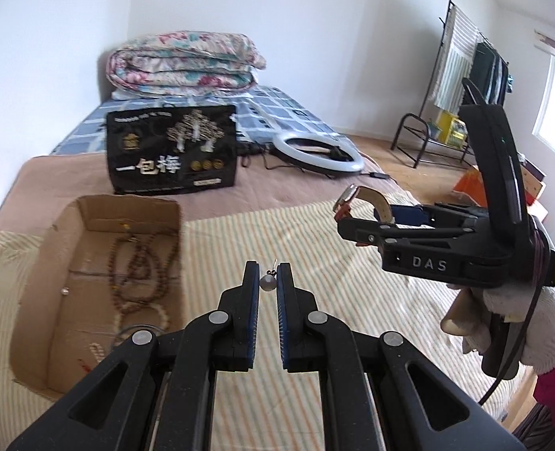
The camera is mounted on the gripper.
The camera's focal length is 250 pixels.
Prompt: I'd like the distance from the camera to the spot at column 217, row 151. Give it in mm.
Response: 410 millimeters

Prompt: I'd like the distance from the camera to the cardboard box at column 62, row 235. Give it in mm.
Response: 224 millimeters

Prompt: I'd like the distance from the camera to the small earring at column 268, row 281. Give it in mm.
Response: 122 millimeters

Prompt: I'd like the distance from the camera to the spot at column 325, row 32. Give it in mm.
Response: 1320 millimeters

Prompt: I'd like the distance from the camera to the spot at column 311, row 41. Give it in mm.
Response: 1350 millimeters

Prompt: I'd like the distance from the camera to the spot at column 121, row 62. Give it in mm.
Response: 721 millimeters

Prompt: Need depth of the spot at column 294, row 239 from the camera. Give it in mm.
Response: 382 millimeters

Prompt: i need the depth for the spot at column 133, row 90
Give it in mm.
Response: 836 millimeters

